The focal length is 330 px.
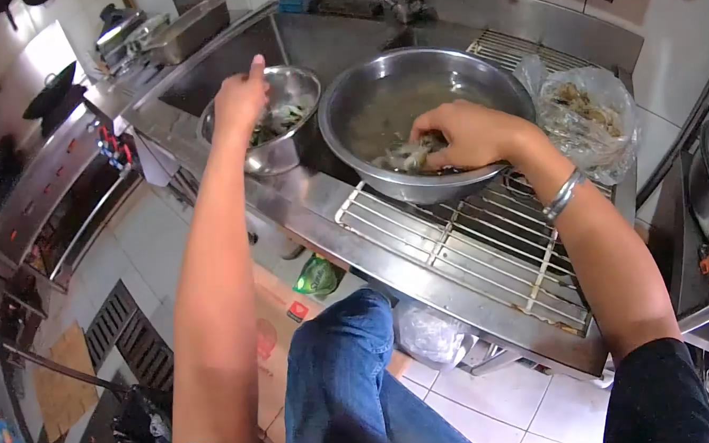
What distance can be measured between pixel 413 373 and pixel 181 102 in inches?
43.02

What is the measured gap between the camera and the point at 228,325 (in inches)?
11.06

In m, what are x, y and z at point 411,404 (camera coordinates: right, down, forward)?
(0.090, 0.320, 0.499)

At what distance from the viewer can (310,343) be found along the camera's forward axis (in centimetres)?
47.5

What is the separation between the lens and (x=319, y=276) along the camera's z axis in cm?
113.5

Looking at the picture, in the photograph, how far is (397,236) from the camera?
0.42 metres

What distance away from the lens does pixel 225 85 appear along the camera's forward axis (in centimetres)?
38.8

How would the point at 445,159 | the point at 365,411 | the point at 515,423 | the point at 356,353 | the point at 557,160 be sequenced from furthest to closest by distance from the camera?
the point at 515,423
the point at 356,353
the point at 365,411
the point at 445,159
the point at 557,160

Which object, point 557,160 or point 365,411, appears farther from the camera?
point 365,411

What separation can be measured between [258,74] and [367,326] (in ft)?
1.45

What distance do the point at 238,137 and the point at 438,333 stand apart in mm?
338

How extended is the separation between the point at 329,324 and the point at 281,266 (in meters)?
0.88

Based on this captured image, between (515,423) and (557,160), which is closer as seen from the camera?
(557,160)

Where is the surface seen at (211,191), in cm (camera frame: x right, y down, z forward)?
(-15.6, -3.0, 33.0)

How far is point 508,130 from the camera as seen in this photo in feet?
0.94

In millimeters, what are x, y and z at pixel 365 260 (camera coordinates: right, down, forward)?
(13, 47, 397)

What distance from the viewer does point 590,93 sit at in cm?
37.3

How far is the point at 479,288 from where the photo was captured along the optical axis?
0.36 m

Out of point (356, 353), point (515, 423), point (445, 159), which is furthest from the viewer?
point (515, 423)

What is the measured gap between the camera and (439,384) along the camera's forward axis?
992 mm

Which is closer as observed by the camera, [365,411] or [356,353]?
[365,411]

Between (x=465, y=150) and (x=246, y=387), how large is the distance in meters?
0.33

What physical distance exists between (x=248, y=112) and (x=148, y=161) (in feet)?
2.41
